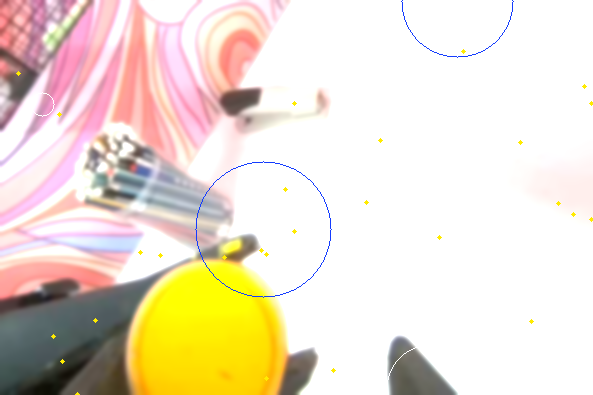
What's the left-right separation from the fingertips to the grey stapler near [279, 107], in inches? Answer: Right: 0.8 in
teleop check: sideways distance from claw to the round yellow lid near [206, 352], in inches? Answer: Left: 0.5 in
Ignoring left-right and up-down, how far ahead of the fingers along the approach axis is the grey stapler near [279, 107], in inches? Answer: 15.6 in
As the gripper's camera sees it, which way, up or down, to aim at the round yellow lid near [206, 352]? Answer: Up
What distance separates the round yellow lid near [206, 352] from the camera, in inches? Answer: 2.9 in
